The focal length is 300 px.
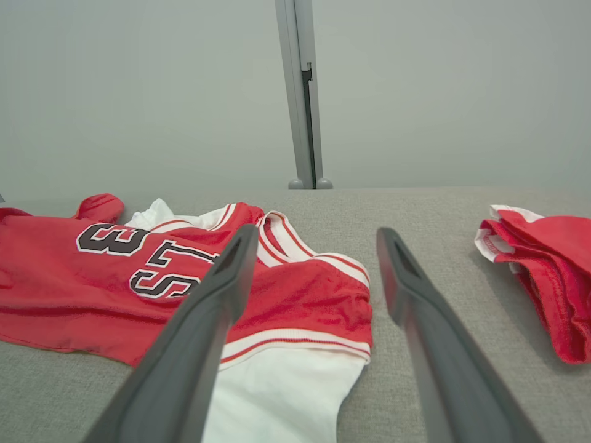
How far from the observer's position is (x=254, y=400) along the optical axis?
0.19m

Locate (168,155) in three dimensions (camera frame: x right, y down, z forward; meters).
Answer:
(-0.317, -0.166, 0.778)

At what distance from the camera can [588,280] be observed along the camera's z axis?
17.8cm

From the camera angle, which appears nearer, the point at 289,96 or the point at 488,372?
the point at 488,372

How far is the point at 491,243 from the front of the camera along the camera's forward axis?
0.861 ft

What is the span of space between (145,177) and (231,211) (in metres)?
0.56

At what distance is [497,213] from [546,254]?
7.4 cm

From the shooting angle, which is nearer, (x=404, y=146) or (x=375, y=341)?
(x=375, y=341)

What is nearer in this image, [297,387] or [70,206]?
[297,387]

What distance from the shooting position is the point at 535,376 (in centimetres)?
18.0

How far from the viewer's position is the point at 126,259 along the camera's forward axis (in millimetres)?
276

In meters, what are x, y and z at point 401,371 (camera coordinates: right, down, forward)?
(0.070, 0.100, 0.195)

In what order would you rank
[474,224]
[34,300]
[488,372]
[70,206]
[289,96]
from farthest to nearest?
[289,96] → [70,206] → [474,224] → [34,300] → [488,372]

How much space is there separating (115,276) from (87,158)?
0.72 m

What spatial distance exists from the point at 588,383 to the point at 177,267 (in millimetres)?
306

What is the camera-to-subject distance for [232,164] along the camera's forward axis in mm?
754

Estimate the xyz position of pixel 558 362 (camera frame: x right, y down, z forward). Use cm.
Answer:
(17.7, 9.5, 18.4)

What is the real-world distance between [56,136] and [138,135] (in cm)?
24.4

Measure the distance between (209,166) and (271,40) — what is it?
330mm

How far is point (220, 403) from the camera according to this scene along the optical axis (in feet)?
0.62

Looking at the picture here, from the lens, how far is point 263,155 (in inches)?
28.57

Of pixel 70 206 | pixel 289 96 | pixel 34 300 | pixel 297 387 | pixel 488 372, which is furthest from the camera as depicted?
pixel 289 96

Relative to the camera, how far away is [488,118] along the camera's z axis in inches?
22.84
